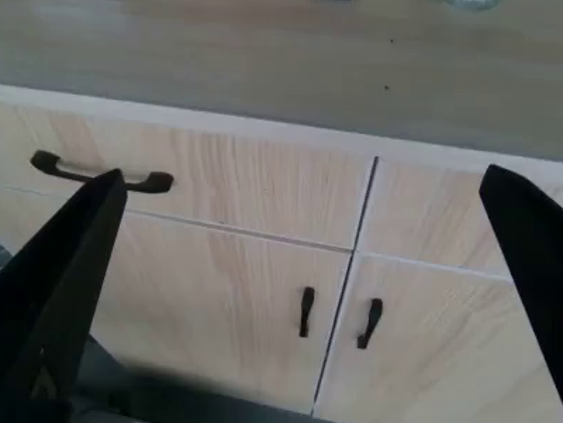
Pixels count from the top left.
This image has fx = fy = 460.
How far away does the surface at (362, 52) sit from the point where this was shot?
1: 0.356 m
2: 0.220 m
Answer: 1
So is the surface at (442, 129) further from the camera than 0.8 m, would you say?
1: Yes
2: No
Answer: 2
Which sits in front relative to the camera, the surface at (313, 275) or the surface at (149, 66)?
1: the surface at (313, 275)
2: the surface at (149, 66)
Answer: 2
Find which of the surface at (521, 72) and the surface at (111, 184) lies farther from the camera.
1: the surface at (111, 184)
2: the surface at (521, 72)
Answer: 2
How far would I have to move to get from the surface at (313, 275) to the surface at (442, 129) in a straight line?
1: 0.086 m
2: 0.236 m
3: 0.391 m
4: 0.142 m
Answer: 2
